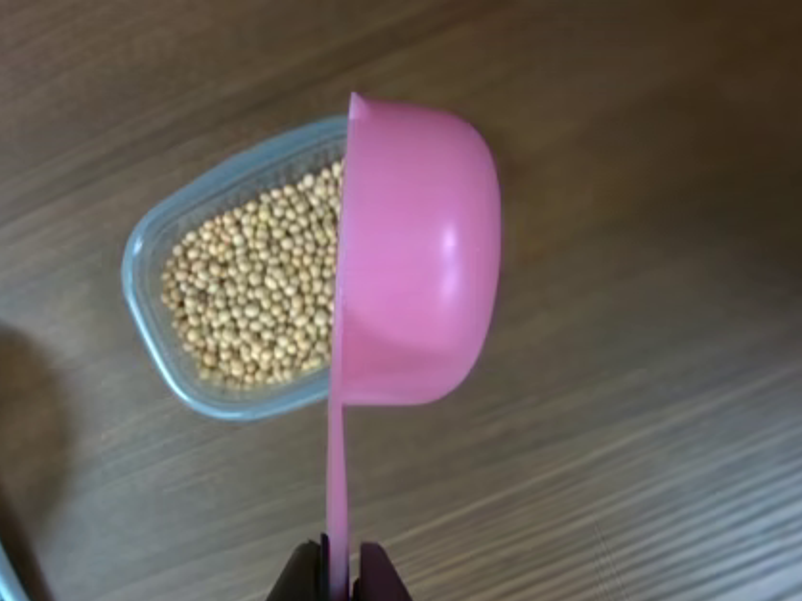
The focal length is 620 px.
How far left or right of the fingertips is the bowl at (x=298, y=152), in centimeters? Approximately 2 cm to the left.
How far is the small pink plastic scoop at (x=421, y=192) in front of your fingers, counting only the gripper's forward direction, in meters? Around 0.05 m forward.
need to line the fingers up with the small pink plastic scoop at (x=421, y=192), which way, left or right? Should be right.
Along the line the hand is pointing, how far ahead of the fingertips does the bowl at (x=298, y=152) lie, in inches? 9 in.
